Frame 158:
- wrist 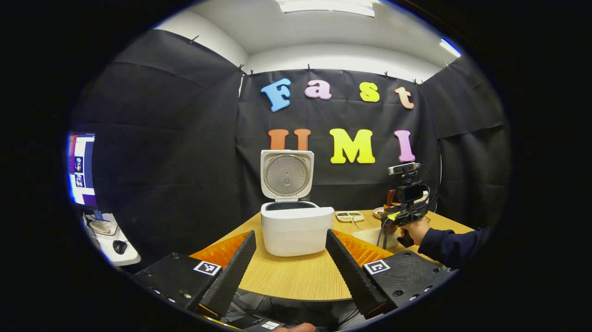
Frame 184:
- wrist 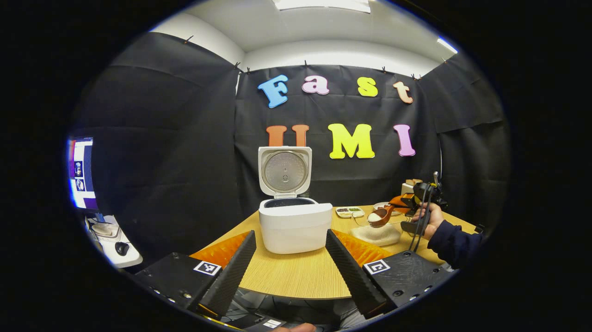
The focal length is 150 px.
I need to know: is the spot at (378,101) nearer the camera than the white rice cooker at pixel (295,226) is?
No
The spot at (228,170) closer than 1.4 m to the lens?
Yes
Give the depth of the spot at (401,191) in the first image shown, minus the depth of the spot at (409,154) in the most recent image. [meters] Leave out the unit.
-0.62
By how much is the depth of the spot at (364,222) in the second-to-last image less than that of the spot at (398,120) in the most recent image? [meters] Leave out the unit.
0.29
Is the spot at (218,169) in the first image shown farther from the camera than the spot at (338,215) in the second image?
Yes
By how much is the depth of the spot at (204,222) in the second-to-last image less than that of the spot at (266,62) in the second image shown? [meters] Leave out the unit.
0.38
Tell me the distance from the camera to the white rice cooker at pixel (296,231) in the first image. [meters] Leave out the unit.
0.37
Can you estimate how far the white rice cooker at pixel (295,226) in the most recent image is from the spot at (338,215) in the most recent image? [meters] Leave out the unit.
0.44
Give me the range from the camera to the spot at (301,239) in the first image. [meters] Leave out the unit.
0.38
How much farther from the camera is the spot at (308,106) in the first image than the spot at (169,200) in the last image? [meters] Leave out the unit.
0.54
